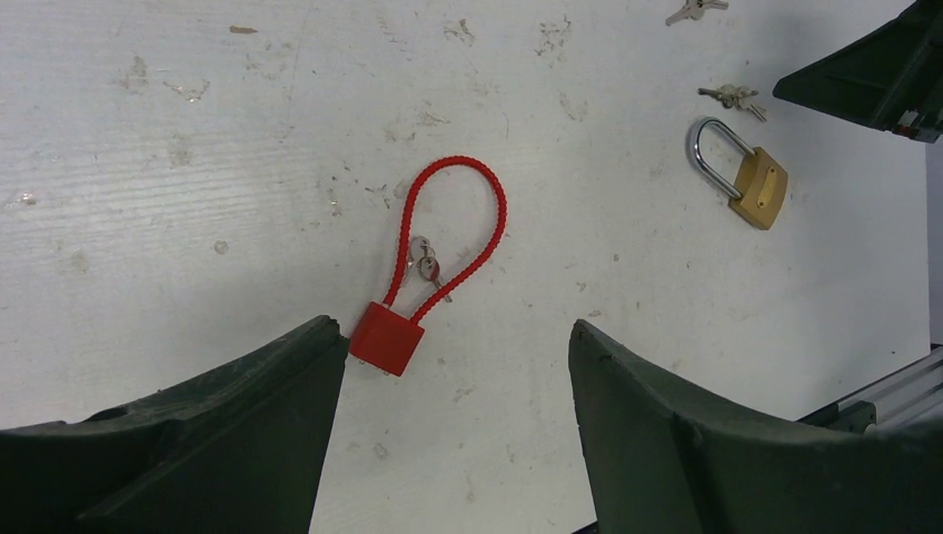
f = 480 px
Q1. From the camera's own point of view, is the brass padlock toward its right or left?
A1. right

Q2. Would pushing the brass padlock to the left, as seen from the camera, move it toward the key at pixel (427, 264)?
A2. yes

